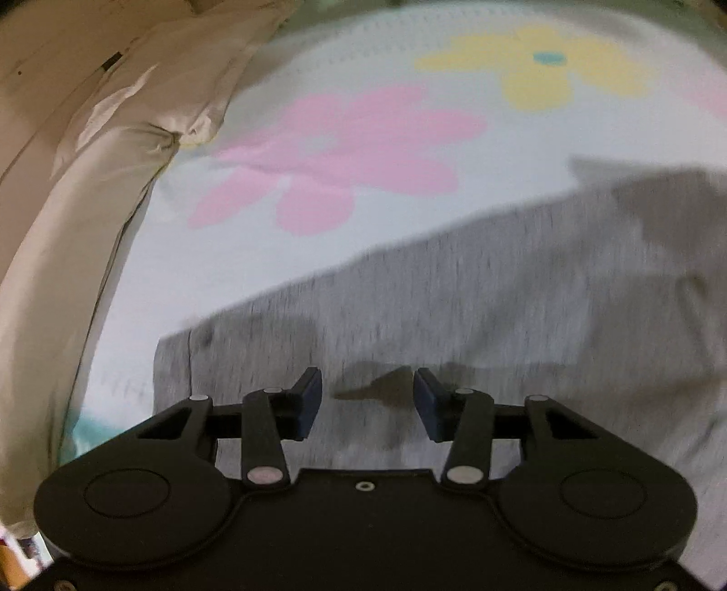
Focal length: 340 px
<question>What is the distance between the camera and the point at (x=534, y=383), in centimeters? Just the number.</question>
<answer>17.0</answer>
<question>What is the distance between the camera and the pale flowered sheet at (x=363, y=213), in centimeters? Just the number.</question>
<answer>25.6</answer>
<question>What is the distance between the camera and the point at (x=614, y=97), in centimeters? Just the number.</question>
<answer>25.7</answer>
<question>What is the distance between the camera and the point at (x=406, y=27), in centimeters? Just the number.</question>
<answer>43.5</answer>
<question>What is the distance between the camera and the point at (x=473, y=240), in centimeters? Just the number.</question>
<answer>21.9</answer>
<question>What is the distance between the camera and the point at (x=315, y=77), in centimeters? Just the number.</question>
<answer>41.0</answer>
